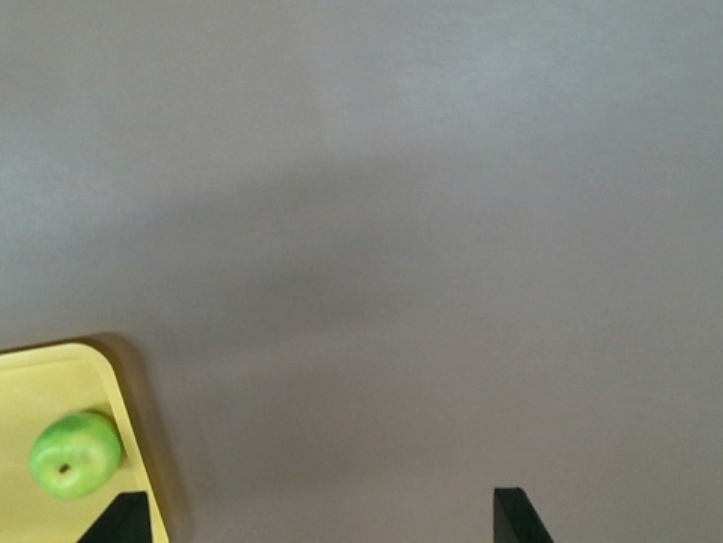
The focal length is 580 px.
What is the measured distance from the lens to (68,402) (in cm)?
59.9

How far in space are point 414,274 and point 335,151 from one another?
0.133 metres

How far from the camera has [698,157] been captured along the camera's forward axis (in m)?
0.503

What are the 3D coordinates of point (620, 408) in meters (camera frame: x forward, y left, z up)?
(0.565, -0.254, -0.135)

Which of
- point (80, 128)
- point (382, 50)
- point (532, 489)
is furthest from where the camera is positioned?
point (532, 489)

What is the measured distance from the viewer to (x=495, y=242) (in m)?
0.533

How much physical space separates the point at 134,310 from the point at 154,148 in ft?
0.527

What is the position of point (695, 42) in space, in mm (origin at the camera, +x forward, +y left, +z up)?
(480, -275, 188)

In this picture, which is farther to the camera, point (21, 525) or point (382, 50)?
point (21, 525)

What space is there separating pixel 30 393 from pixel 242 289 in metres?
0.259

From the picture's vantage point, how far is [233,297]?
56.3 cm

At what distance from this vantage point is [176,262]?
1.832ft

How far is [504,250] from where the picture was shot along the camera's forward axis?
53.4 cm

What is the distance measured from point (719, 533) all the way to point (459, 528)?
26.9 centimetres

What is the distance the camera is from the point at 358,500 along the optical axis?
0.611 metres

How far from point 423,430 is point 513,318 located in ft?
0.483

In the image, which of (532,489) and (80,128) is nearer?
(80,128)

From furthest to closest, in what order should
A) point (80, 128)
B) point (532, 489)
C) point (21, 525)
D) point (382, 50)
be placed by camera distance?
1. point (21, 525)
2. point (532, 489)
3. point (80, 128)
4. point (382, 50)

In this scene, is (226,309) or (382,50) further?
(226,309)

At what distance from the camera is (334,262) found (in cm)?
54.8

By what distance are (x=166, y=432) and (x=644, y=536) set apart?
515mm

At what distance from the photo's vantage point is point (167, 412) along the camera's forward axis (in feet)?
1.968

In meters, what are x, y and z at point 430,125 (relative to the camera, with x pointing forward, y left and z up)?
(0.511, -0.060, 0.127)
